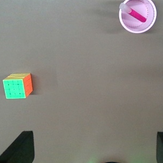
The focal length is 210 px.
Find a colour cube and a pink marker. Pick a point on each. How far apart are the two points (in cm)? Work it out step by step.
Colour cube: at (17, 87), depth ≈ 59.9 cm
Pink marker: at (135, 14), depth ≈ 54.2 cm
Offset across the image ≈ 38.5 cm
Depth offset = 59.9 - 54.2 = 5.7 cm
Straight-line distance = sqrt(offset across the image^2 + depth offset^2) = sqrt(38.5^2 + 5.7^2) = 38.9 cm
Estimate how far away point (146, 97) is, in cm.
65.7
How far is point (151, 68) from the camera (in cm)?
63.2
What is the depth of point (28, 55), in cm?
63.3
